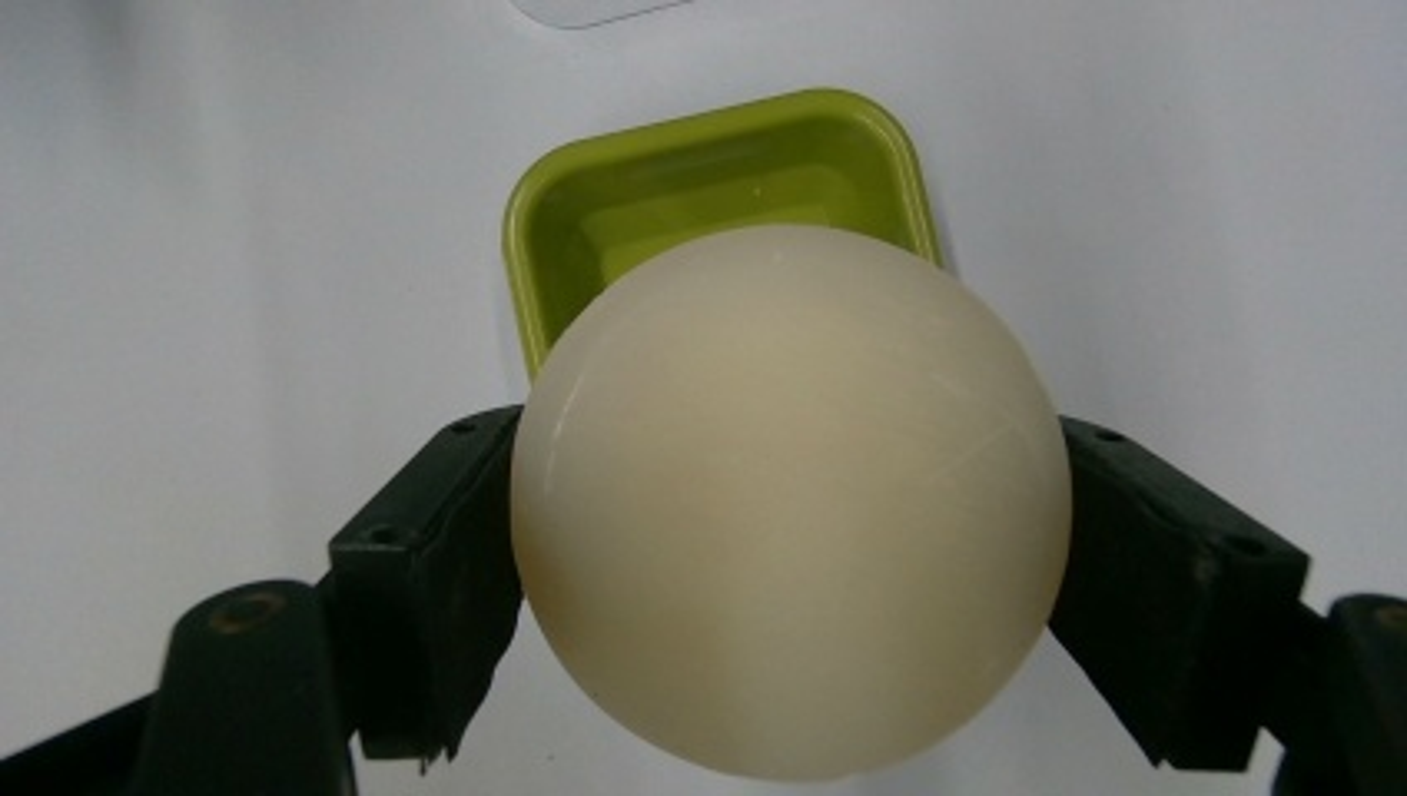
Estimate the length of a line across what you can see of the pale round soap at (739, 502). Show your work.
True span ~ 6.2 cm
Endpoints: (512, 502), (1070, 502)
Span in pixels = 1070 - 512 = 558 px
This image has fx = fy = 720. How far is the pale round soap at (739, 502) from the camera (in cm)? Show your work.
Depth = focal length * true span / span in pixels = 720 * 6.2 / 558 = 8.0 cm
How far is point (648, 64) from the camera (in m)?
0.197
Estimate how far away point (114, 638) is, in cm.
19.3
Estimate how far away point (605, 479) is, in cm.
7.6
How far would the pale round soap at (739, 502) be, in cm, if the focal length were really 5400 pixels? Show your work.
Depth = focal length * true span / span in pixels = 5400 * 6.2 / 558 = 60.0 cm
